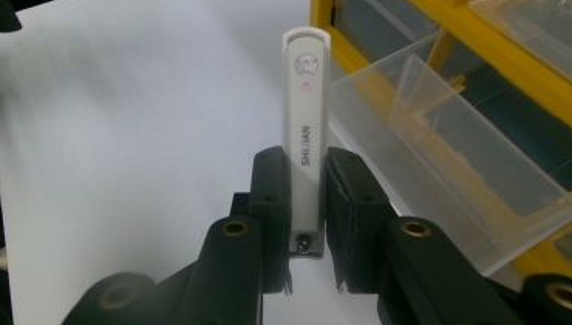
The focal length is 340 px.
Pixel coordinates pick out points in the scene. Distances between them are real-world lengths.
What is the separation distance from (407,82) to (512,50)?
58 mm

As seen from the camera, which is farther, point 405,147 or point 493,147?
point 405,147

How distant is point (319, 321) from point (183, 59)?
0.277 meters

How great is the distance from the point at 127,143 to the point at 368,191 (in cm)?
27.4

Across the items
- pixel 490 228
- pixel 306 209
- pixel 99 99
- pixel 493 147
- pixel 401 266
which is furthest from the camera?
pixel 99 99

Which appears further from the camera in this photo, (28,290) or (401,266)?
(28,290)

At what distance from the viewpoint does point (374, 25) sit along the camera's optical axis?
27.1 centimetres

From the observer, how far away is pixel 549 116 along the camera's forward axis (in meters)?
0.190

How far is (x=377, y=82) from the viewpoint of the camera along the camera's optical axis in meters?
0.215

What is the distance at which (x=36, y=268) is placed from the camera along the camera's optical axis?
24.6cm

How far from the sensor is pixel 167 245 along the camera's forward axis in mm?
252

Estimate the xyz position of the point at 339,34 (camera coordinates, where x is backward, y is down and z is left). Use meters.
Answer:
(-0.320, -0.122, -0.051)

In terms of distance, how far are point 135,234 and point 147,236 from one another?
0.033 feet

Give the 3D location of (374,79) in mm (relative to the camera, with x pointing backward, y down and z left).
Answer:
(-209, -52, -55)

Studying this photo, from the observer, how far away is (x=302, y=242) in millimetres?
91

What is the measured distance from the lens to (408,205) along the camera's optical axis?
0.260 metres

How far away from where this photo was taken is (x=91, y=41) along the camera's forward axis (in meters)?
0.366

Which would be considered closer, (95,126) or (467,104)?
(467,104)

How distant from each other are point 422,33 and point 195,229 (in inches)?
8.29

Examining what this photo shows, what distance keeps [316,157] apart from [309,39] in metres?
0.029

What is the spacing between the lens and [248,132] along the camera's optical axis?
11.77 inches

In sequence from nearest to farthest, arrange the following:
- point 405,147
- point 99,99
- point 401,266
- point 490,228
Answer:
point 401,266 → point 490,228 → point 405,147 → point 99,99

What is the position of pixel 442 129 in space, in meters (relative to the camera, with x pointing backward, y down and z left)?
(-0.214, -0.021, -0.098)
